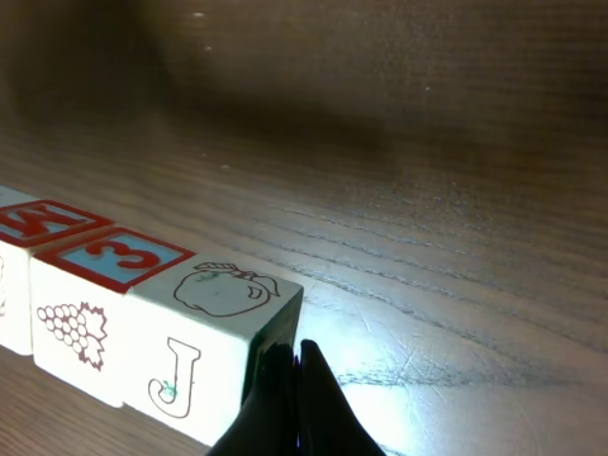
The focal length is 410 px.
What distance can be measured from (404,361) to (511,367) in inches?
1.63

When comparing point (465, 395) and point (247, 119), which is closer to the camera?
point (465, 395)

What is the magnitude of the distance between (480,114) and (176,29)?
149mm

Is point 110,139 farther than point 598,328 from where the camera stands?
Yes

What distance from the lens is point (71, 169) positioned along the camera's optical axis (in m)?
0.238

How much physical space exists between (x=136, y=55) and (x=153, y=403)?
18.7 cm

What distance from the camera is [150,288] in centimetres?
9.3

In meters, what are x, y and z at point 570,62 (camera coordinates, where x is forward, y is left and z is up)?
(0.149, -0.095, 0.059)

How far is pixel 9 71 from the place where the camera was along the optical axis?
248 millimetres

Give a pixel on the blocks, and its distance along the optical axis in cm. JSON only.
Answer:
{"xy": [75, 298], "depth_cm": 9.5}

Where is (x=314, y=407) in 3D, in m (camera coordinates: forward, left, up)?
(0.065, -0.002, -0.028)

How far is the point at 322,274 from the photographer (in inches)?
7.48

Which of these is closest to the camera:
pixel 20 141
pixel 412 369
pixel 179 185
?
pixel 412 369

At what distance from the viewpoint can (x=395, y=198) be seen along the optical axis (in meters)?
0.175

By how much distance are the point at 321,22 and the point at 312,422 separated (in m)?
0.166

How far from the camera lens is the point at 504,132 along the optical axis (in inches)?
6.24

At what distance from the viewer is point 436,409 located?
17.9 centimetres

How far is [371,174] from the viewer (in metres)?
0.177
